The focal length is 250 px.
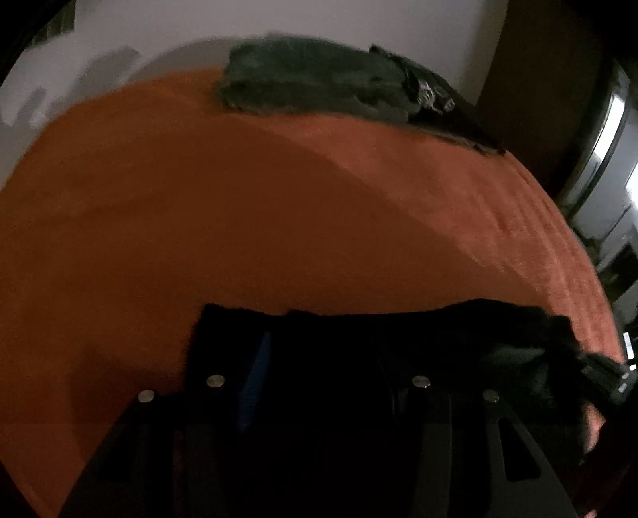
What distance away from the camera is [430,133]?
1.008ft

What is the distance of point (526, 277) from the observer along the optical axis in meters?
0.167

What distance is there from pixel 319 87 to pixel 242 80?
0.349ft

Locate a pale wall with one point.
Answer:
(159, 24)

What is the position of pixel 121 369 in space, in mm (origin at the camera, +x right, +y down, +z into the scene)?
(-123, 64, 107)

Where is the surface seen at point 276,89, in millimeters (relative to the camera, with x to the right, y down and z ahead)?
(-56, -240, 264)

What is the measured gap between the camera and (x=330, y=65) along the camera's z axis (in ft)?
0.829

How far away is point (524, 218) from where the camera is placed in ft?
0.729

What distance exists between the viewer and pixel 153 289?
0.456 feet

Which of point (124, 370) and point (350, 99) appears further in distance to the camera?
point (350, 99)

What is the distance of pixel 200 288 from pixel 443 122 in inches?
16.04

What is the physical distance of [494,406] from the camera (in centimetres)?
6.7

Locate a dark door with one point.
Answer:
[530,80]

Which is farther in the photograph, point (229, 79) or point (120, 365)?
point (229, 79)

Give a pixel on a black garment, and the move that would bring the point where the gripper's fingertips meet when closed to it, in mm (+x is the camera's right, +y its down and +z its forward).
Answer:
(478, 339), offset (114, 16, 11)

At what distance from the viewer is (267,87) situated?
0.853 ft

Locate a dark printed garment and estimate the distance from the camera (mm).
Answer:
(431, 92), 271 mm

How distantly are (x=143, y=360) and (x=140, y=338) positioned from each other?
15 mm

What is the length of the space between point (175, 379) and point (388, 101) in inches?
15.87

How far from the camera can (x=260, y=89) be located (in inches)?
10.24

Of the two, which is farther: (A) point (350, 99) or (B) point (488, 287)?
(A) point (350, 99)

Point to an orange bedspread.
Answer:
(199, 199)
